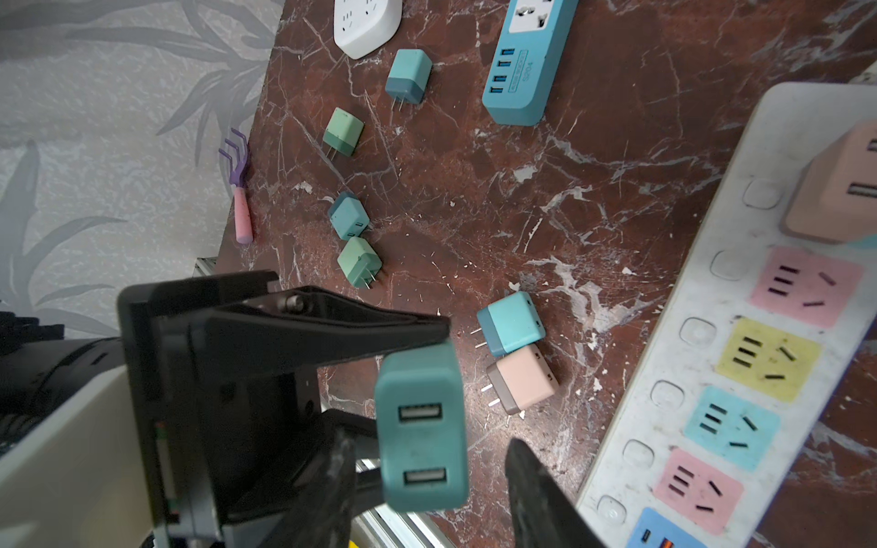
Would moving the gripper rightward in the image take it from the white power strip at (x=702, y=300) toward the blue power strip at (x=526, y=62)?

No

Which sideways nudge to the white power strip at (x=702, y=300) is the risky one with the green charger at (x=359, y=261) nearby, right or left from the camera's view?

Left

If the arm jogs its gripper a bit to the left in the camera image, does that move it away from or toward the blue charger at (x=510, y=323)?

Away from

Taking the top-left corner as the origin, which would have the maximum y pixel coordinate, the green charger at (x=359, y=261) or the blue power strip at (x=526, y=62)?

The green charger

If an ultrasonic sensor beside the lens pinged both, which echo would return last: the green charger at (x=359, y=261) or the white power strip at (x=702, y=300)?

The green charger

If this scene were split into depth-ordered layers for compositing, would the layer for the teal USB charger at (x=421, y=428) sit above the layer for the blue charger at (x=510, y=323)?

Yes

